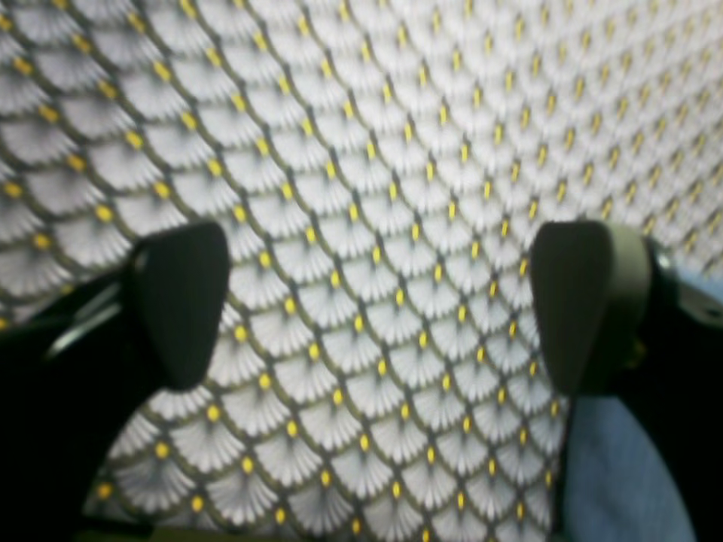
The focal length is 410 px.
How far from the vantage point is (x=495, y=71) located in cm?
27.0

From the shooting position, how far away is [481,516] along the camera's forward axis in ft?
0.72

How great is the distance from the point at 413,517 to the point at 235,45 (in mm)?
274

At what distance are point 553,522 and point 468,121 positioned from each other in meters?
0.25

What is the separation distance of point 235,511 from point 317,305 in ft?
0.34

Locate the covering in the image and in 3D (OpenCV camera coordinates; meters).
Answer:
[384,150], at (0.014, -0.071, 0.242)

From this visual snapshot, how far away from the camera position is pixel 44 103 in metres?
0.21

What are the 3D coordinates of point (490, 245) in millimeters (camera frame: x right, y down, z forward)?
(80, -16, 248)

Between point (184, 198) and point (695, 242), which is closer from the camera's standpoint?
point (184, 198)

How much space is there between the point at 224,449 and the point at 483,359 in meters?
0.15

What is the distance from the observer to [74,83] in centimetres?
21.1

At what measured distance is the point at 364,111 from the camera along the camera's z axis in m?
0.24

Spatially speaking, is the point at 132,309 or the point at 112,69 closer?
the point at 132,309

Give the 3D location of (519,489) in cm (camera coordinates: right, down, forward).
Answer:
(9.1, 12.5, 22.8)

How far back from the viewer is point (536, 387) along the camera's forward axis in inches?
9.55

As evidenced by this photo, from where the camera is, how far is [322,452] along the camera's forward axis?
0.21m

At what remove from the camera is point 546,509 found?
229mm

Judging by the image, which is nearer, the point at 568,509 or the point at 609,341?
the point at 609,341
